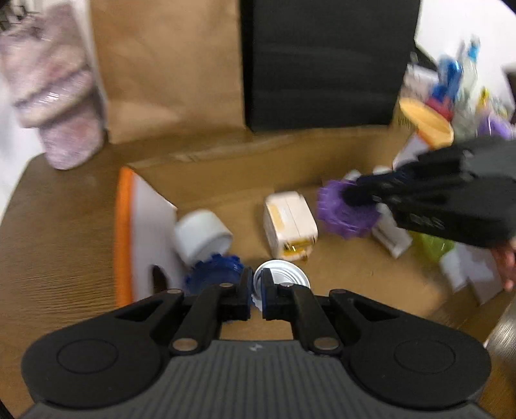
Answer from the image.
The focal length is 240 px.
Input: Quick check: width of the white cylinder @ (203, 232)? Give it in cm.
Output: 4.2 cm.
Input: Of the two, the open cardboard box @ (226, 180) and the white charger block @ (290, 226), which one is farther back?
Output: The open cardboard box.
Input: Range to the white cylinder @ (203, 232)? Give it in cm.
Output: 17.4 cm.
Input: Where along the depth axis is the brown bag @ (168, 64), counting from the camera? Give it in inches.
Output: 10.1 in.
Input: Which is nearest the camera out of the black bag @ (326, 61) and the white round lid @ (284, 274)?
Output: The white round lid.
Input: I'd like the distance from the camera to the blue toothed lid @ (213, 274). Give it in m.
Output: 0.174 m.
